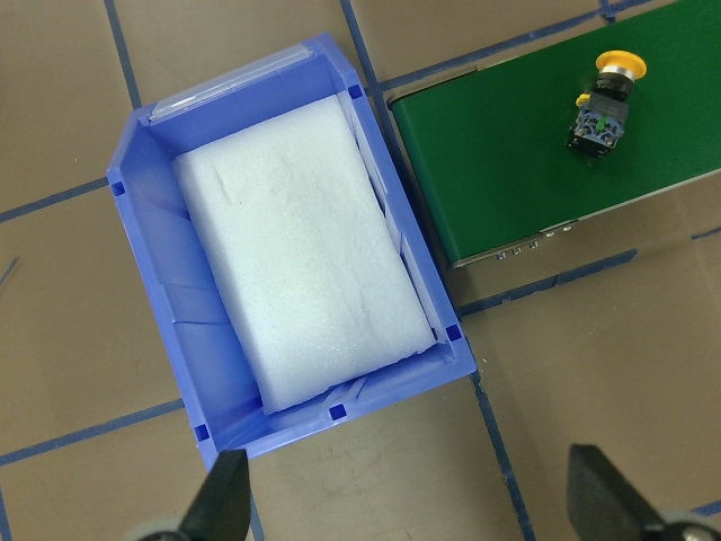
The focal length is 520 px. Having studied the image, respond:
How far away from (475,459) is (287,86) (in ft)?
1.25

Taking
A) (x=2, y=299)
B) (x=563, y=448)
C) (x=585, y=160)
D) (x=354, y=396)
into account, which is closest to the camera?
(x=354, y=396)

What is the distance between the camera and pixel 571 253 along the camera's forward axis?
0.49m

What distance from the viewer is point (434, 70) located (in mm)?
521

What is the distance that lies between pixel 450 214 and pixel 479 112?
0.09 metres

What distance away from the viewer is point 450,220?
432mm

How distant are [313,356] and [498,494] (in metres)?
0.21

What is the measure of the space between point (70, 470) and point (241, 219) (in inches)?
11.61

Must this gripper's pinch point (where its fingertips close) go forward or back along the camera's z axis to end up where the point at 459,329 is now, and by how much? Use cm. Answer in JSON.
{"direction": "forward", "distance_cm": 19.5}

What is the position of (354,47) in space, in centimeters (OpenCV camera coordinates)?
(-1.1, -22.5, 52.8)

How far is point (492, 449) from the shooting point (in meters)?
0.48

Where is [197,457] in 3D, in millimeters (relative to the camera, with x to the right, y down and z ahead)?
(-159, 178, 495)

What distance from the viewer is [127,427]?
0.50 m

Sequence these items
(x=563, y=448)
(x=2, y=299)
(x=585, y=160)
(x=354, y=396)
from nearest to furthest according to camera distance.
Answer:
(x=354, y=396)
(x=585, y=160)
(x=563, y=448)
(x=2, y=299)

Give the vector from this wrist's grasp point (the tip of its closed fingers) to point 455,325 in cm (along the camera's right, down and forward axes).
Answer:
(5.0, -2.1, 19.5)

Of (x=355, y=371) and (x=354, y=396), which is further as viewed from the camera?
(x=355, y=371)

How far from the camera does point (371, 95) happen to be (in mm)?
522

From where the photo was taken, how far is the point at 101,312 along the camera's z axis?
51.4 centimetres

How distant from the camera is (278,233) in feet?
1.56

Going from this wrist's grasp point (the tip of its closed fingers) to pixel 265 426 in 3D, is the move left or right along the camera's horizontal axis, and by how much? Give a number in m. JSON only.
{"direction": "left", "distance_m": 0.091}

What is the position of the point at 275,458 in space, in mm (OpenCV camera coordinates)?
(-85, 177, 490)

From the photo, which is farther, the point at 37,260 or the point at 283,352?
the point at 37,260

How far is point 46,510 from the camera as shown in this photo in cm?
49.8

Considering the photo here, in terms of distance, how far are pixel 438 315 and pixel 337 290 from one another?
131 millimetres

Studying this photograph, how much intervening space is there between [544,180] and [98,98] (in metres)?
0.45

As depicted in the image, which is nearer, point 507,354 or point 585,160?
point 585,160

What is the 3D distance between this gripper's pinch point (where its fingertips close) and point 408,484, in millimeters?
351
